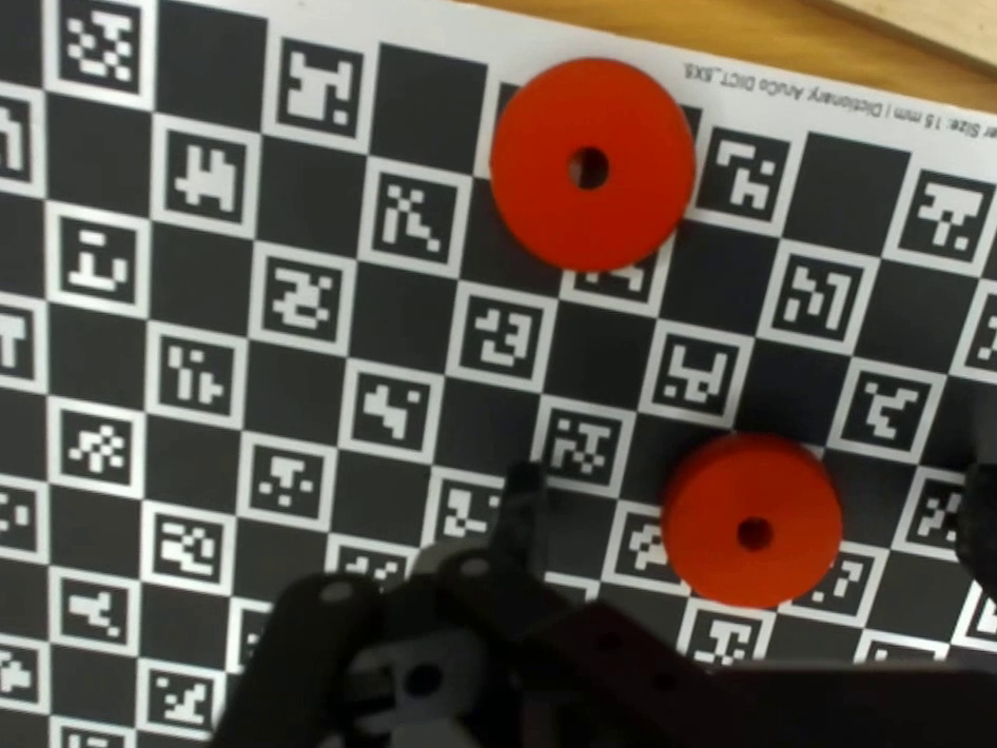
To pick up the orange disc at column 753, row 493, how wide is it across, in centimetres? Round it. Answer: around 3 centimetres
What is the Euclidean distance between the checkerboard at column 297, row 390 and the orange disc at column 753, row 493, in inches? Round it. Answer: around 4 inches
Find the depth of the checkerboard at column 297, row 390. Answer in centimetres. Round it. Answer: around 16 centimetres
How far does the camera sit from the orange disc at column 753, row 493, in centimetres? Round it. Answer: around 15 centimetres
